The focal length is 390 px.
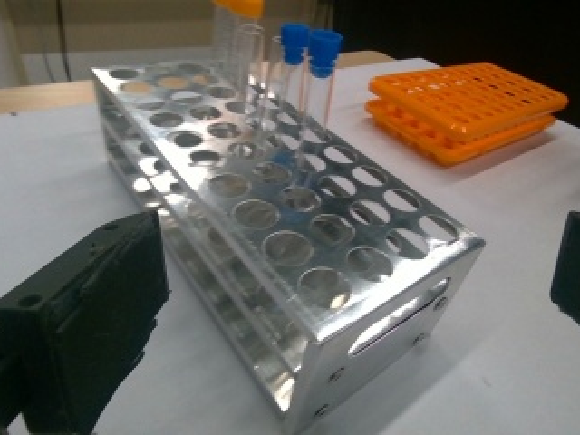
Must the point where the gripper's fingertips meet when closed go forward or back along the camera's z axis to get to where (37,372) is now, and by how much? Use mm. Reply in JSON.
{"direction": "back", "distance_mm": 51}

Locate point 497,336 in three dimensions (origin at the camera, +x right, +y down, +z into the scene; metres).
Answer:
(0.124, 0.071, 0.226)

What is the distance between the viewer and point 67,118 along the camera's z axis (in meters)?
0.357

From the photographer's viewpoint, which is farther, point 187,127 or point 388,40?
point 388,40

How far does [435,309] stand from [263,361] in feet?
0.289

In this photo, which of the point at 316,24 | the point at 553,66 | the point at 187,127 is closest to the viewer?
the point at 187,127

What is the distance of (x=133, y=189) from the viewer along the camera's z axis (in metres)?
0.279

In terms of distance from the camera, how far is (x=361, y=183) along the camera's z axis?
199 millimetres

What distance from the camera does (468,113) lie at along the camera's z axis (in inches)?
14.61

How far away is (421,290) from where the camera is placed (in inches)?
6.11

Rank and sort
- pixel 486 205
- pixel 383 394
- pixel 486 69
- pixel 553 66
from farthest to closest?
pixel 553 66
pixel 486 69
pixel 486 205
pixel 383 394

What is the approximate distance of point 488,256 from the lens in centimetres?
28.2

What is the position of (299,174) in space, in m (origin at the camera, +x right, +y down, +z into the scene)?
(0.005, -0.021, 0.196)

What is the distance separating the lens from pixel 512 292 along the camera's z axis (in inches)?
10.08

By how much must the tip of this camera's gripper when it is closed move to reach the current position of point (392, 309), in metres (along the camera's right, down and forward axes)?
(0.021, 0.032, 0.035)

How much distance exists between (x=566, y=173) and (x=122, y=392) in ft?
1.490

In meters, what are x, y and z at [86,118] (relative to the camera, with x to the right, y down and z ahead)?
(-0.180, -0.088, 0.360)

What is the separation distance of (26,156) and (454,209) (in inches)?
13.36

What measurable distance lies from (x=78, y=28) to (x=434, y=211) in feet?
5.047

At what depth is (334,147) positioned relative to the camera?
22.6 centimetres

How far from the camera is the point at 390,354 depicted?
189mm

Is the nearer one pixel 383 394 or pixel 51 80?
pixel 383 394

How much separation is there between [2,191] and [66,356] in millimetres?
272

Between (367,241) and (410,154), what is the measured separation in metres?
0.252

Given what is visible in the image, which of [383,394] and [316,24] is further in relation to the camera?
[316,24]

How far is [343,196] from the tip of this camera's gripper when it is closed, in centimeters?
7.8

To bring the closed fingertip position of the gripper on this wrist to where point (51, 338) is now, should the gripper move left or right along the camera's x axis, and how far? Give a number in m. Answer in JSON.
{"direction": "left", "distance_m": 0.052}
